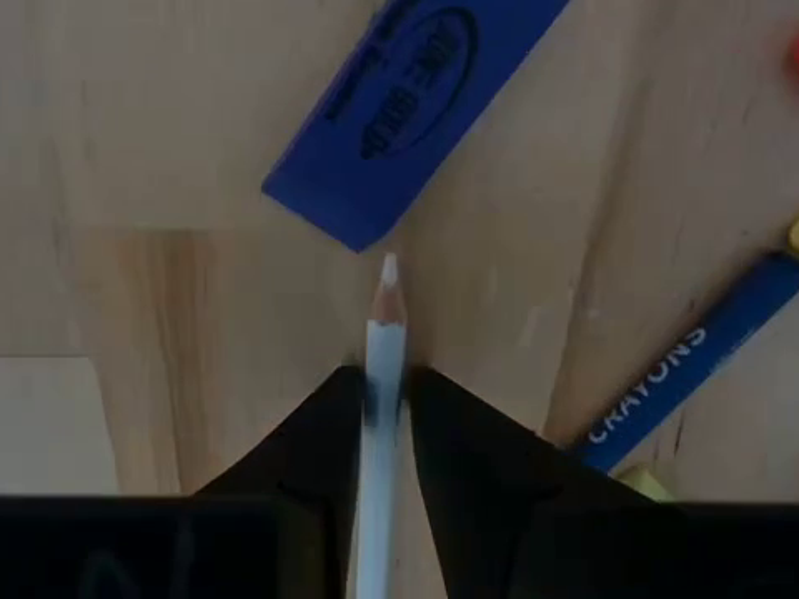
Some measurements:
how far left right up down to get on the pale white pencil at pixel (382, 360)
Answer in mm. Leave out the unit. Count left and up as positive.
(3, 10)
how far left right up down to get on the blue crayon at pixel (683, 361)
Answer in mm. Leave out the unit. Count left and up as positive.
(-55, 10)
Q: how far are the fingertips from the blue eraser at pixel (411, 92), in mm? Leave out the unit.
59
